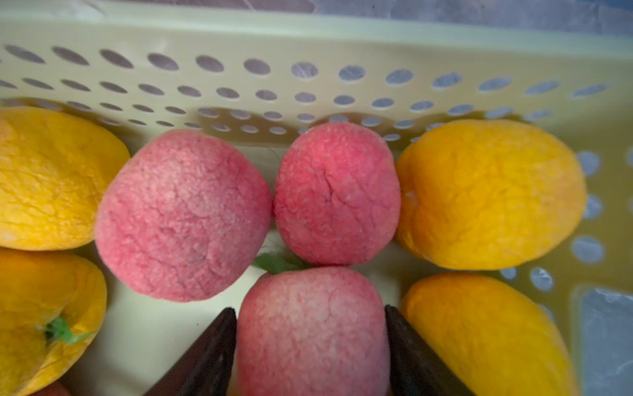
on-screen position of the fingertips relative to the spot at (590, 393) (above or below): above
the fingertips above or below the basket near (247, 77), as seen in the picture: below
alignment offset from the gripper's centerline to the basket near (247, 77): left by 0.023 m and up by 0.087 m
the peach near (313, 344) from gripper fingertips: 0.029 m
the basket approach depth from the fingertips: 0.024 m
